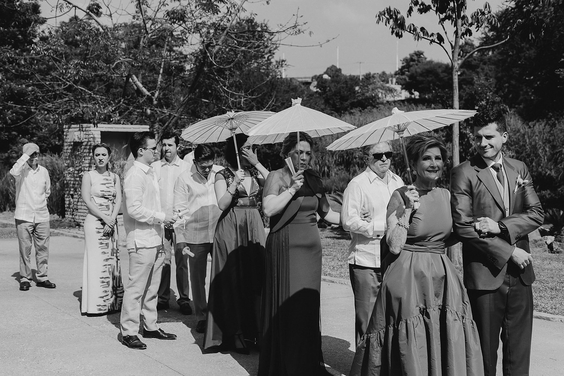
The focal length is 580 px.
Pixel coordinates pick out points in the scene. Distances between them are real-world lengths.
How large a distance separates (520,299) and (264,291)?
2.07 m

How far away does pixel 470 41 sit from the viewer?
46.2 metres

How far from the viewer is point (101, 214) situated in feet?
23.2

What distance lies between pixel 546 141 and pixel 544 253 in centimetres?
428

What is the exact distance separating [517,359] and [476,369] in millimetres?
519

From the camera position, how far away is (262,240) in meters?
6.00

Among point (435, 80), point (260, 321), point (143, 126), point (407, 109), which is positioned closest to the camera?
point (260, 321)

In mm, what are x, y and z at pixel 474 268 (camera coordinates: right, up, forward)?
(1360, -568, 4102)

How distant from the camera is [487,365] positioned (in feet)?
13.2

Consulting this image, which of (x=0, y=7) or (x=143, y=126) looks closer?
(x=143, y=126)

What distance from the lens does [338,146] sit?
5094 mm

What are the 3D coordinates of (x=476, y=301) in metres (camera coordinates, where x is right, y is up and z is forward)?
(1.37, -0.80, 4.09)

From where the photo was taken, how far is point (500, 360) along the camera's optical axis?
214 inches

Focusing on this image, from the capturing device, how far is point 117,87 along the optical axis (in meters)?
18.3

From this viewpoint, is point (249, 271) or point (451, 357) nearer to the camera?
point (451, 357)

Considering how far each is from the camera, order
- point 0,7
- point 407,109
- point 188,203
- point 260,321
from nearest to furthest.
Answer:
point 260,321, point 188,203, point 0,7, point 407,109

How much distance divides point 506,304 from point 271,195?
1.97m

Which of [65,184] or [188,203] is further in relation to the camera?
[65,184]

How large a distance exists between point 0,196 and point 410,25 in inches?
643

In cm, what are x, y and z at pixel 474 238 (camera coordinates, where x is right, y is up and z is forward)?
(133, -35, 401)

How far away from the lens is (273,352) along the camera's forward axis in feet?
15.9

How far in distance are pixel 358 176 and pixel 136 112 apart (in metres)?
13.0

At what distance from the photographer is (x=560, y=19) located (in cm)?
1441
